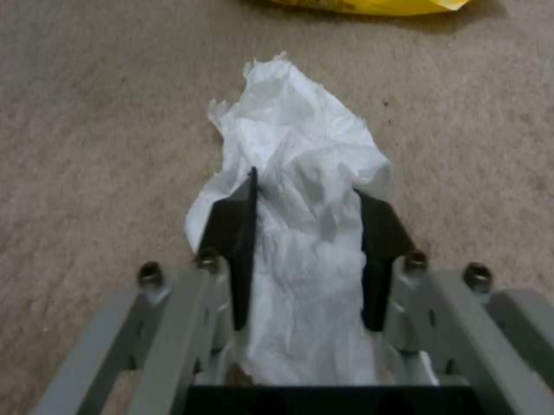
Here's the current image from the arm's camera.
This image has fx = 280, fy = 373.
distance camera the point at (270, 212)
Around 11.4 cm.
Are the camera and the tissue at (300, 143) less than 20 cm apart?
Yes.
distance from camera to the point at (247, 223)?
That's 9.7 cm.
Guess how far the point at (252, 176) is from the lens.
Estimated at 11.6 cm.
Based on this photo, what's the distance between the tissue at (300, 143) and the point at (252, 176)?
Around 2.2 cm.
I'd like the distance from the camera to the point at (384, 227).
It's roughly 9.5 cm from the lens.
